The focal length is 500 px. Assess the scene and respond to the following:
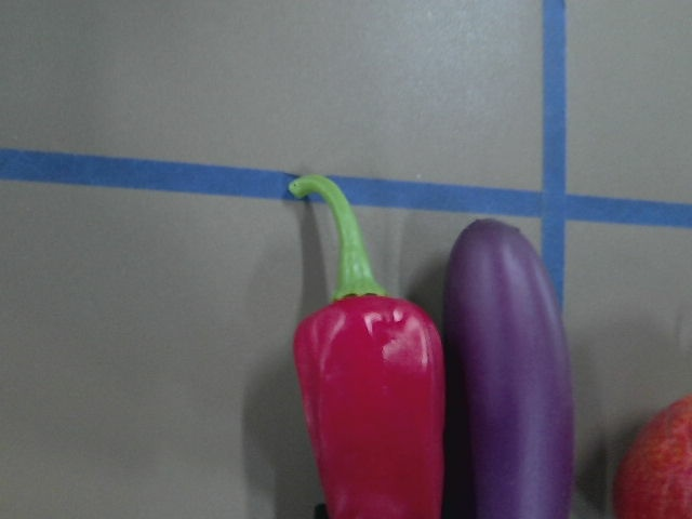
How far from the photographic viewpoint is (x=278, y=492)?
0.553ft

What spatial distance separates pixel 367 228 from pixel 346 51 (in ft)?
0.209

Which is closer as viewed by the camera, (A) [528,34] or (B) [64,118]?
(B) [64,118]

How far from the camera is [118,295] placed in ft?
0.532

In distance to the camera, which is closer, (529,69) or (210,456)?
(210,456)

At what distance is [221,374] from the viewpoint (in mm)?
167

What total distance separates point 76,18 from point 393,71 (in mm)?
107

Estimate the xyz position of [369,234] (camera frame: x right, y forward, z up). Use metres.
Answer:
(0.008, 0.178, 0.010)

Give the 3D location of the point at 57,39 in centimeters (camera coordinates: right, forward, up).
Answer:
(-9.3, 16.2, 7.2)

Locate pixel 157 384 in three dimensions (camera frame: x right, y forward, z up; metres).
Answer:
(-0.061, 0.163, -0.040)

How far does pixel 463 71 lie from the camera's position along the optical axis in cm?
18.6

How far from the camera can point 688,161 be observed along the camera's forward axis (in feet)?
0.661

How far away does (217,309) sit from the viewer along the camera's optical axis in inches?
6.60

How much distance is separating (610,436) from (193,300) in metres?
0.162

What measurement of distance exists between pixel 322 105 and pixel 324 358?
3.65 inches

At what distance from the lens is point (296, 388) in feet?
0.561

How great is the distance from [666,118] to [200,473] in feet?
0.723

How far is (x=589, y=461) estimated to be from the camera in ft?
0.619

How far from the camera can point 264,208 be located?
0.563ft

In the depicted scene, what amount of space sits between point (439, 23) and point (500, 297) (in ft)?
0.347

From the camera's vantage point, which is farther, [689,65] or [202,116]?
[689,65]
